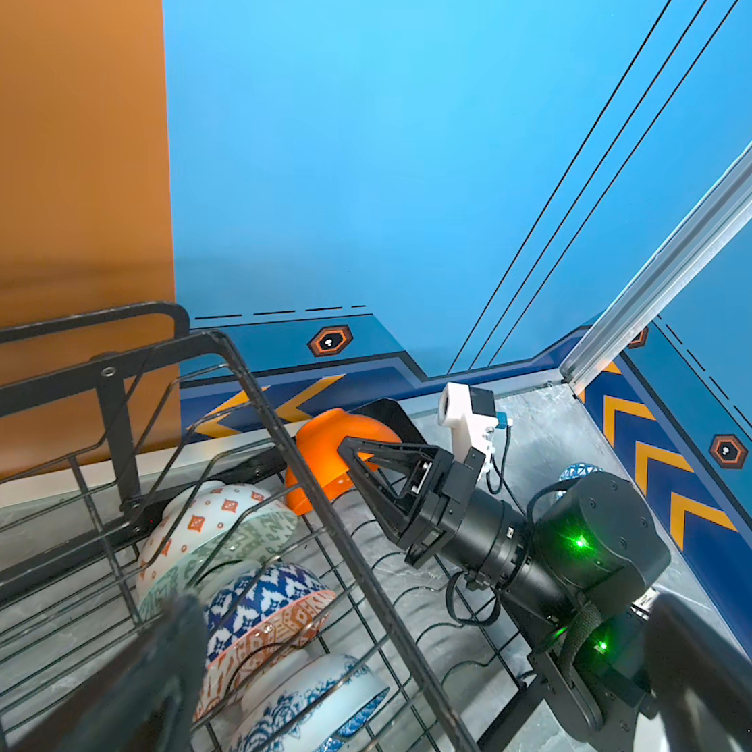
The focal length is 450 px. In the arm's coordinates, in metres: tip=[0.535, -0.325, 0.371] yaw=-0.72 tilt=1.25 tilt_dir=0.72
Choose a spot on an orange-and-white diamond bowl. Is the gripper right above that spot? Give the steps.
Orange-and-white diamond bowl: at (212, 520)
Spot straight below the gripper: (267, 751)
Offset right in the picture ≈ -0.063 m
Offset up in the picture ≈ 0.113 m
Picture right, in the arm's axes = (cos(yaw), sin(yaw)) = (cos(-0.72), sin(-0.72)) = (0.752, -0.659)
Picture up, in the arm's axes = (-sin(yaw), cos(yaw)) = (0.659, 0.752)
Move = offset right × picture right + offset up × picture up = -0.063 × (0.752, -0.659) + 0.113 × (0.659, 0.752) = (0.027, 0.126) m
New position = tip + move = (0.535, -0.325) + (0.027, 0.126) = (0.562, -0.199) m
Length of the move = √(0.027² + 0.126²) = 0.129 m
Lined up (within 0.02 m)? 0.129 ≥ 0.02, so no
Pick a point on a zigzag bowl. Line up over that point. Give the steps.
Zigzag bowl: at (274, 604)
Spot straight below the gripper: (267, 751)
Offset right in the picture ≈ -0.012 m
Offset up in the picture ≈ 0.069 m
Picture right, in the arm's axes = (cos(yaw), sin(yaw)) = (cos(-0.72), sin(-0.72)) = (0.752, -0.659)
Picture up, in the arm's axes = (-sin(yaw), cos(yaw)) = (0.659, 0.752)
Move = offset right × picture right + offset up × picture up = -0.012 × (0.752, -0.659) + 0.069 × (0.659, 0.752) = (0.036, 0.060) m
New position = tip + move = (0.535, -0.325) + (0.036, 0.060) = (0.571, -0.265) m
Length of the move = √(0.036² + 0.060²) = 0.070 m
Lined up before the move (within 0.02 m)? 0.070 ≥ 0.02, so no
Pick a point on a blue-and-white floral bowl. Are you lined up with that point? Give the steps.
Blue-and-white floral bowl: at (303, 709)
Spot straight below the gripper: (267, 751)
Offset right in the picture ≈ 0.016 m
Offset up in the picture ≈ 0.018 m
Picture right, in the arm's axes = (cos(yaw), sin(yaw)) = (cos(-0.72), sin(-0.72)) = (0.752, -0.659)
Picture up, in the arm's axes = (-sin(yaw), cos(yaw)) = (0.659, 0.752)
Move = offset right × picture right + offset up × picture up = 0.016 × (0.752, -0.659) + 0.018 × (0.659, 0.752) = (0.024, 0.003) m
New position = tip + move = (0.535, -0.325) + (0.024, 0.003) = (0.559, -0.322) m
Length of the move = √(0.024² + 0.003²) = 0.024 m
Lined up (within 0.02 m)? 0.024 ≥ 0.02, so no
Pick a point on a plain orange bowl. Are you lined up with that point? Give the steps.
Plain orange bowl: at (331, 462)
Spot straight below the gripper: (267, 751)
Offset right in the picture ≈ 0.012 m
Offset up in the picture ≈ 0.178 m
Picture right, in the arm's axes = (cos(yaw), sin(yaw)) = (cos(-0.72), sin(-0.72)) = (0.752, -0.659)
Picture up, in the arm's axes = (-sin(yaw), cos(yaw)) = (0.659, 0.752)
Move = offset right × picture right + offset up × picture up = 0.012 × (0.752, -0.659) + 0.178 × (0.659, 0.752) = (0.126, 0.126) m
New position = tip + move = (0.535, -0.325) + (0.126, 0.126) = (0.661, -0.199) m
Length of the move = √(0.126² + 0.126²) = 0.178 m
Lined up (within 0.02 m)? 0.178 ≥ 0.02, so no
